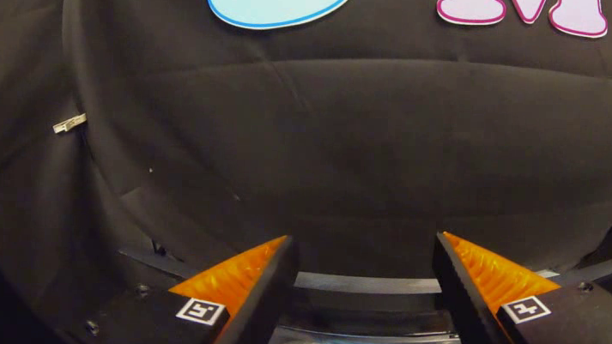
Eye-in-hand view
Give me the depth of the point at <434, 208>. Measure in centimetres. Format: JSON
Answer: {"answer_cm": 48.9}
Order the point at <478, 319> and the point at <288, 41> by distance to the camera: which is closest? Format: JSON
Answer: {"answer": "point at <478, 319>"}
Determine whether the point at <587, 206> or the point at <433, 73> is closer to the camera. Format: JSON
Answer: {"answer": "point at <433, 73>"}
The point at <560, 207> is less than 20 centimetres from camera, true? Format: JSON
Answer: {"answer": false}
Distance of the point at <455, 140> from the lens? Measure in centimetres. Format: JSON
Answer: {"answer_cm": 39.2}
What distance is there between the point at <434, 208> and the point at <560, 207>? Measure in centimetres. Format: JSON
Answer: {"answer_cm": 30.5}
